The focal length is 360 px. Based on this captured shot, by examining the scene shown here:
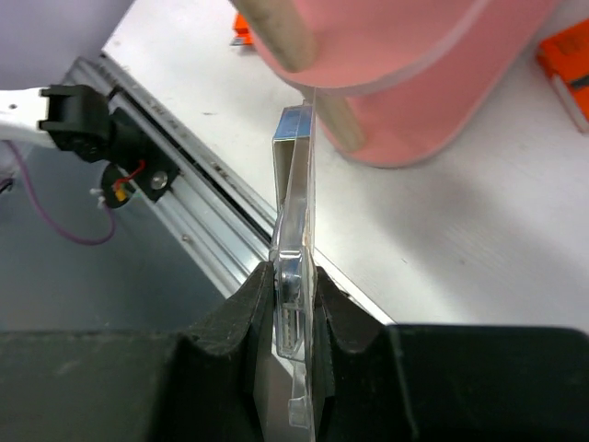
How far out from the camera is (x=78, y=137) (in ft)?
1.536

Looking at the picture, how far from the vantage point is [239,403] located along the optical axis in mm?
59

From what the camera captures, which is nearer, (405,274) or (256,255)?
(405,274)

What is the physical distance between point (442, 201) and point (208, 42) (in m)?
0.438

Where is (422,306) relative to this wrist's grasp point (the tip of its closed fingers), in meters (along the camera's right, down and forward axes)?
(0.138, 0.071, 0.227)

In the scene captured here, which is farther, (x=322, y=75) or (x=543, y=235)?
(x=543, y=235)

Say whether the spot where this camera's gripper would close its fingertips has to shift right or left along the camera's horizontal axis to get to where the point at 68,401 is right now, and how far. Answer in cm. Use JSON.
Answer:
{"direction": "left", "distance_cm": 1.6}

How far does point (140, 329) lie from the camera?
0.530m

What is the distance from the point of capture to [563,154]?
1.133 ft

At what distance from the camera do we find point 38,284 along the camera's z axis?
647 millimetres

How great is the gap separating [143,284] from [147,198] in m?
0.133

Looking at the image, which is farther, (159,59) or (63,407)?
(159,59)

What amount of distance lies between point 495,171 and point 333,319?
0.352 meters

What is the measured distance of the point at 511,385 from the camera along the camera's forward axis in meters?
0.030

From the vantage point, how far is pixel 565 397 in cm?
3.0

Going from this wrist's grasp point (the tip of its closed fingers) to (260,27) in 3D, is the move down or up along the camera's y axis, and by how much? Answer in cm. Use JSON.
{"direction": "up", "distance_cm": 13.2}

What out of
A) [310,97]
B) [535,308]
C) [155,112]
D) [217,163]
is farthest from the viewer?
[155,112]

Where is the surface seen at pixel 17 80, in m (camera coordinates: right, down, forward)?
(-0.519, -0.263, 0.676)

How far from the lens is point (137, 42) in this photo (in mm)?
654

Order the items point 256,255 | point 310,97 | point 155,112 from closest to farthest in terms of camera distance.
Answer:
point 310,97 → point 256,255 → point 155,112

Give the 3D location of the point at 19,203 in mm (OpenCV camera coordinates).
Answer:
(-545, -32, 715)

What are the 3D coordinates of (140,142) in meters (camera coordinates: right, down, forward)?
(-0.238, -0.121, 0.565)

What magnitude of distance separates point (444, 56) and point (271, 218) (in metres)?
0.272

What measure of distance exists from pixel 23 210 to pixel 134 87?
0.338 m

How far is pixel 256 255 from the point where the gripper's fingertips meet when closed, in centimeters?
32.7

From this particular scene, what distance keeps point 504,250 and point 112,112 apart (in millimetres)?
635

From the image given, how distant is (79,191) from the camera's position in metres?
0.645
